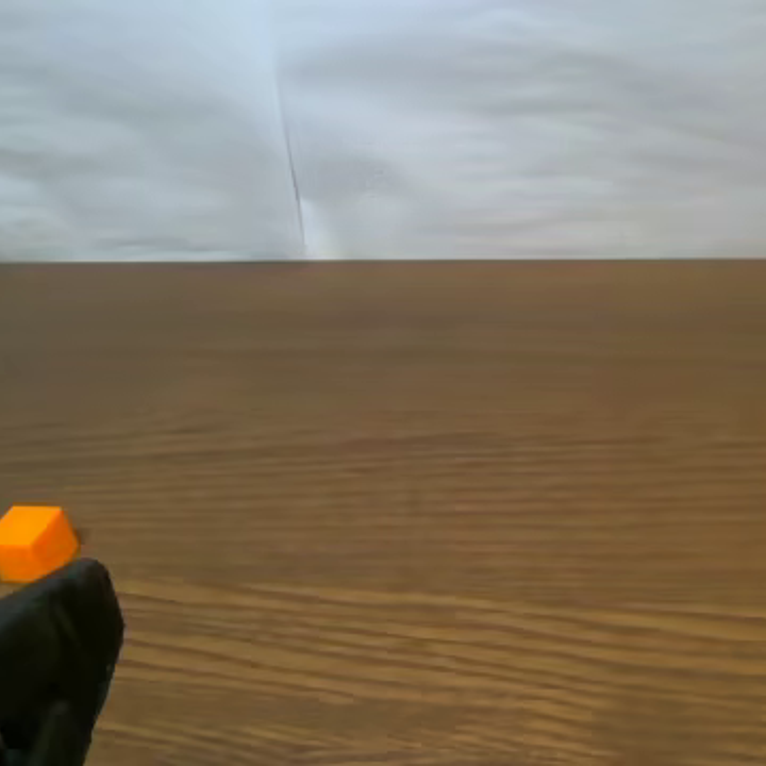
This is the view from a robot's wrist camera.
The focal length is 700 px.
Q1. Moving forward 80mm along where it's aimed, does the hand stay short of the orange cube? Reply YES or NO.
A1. YES.

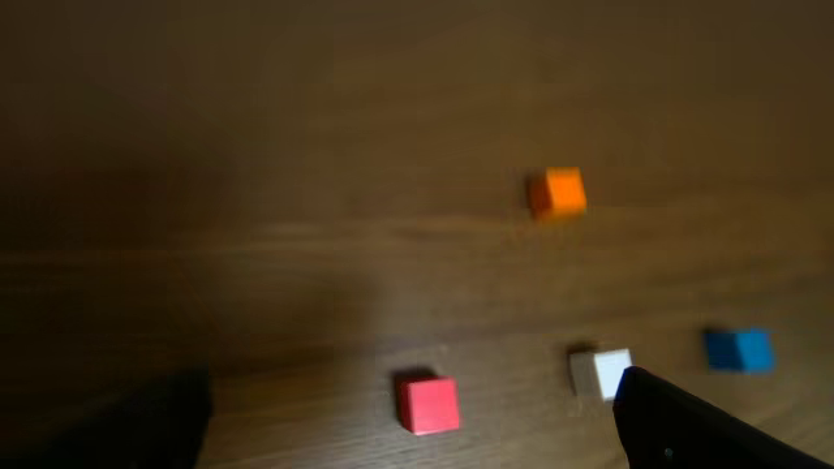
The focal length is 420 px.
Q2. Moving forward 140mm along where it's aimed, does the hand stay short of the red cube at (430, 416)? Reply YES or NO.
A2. NO.

